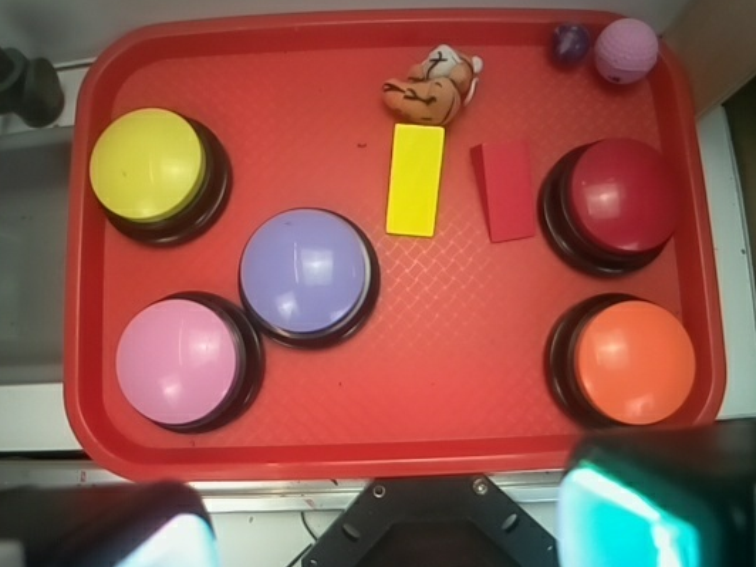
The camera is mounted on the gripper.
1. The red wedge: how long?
6.0 centimeters
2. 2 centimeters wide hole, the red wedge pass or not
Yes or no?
no
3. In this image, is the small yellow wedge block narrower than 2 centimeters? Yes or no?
no
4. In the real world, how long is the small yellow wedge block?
6.5 centimeters
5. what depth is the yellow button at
27.6 centimeters
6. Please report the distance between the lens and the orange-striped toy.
28.0 centimeters
